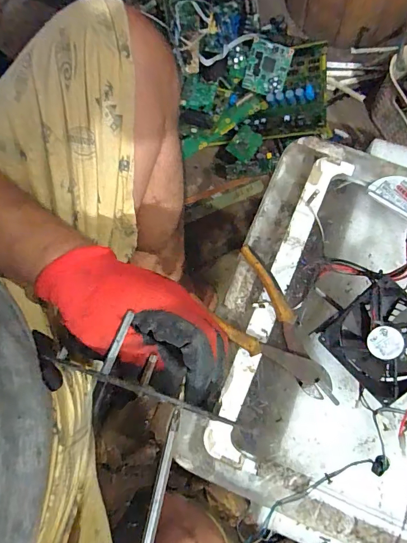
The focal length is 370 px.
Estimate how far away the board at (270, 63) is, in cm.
74.7
